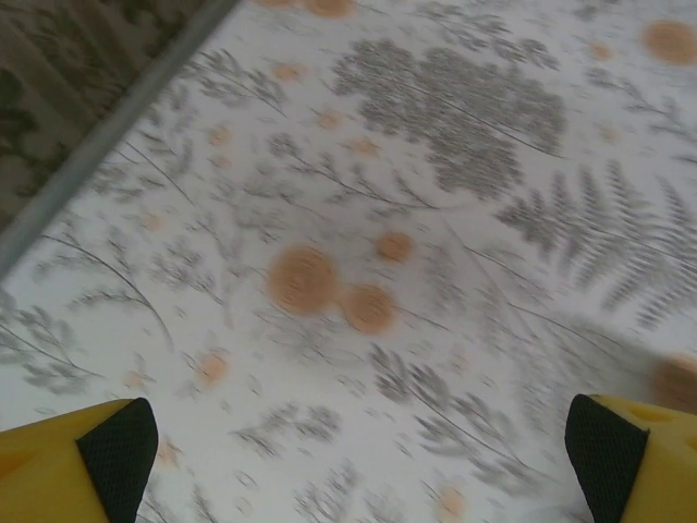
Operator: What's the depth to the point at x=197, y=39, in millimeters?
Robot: 290 mm
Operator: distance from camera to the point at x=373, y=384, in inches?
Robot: 8.8 in
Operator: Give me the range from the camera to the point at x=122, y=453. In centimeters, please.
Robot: 8.2 cm
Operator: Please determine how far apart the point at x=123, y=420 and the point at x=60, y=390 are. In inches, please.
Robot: 6.9 in
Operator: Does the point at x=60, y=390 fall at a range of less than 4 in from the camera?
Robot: No
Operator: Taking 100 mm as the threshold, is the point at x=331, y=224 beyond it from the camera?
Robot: Yes
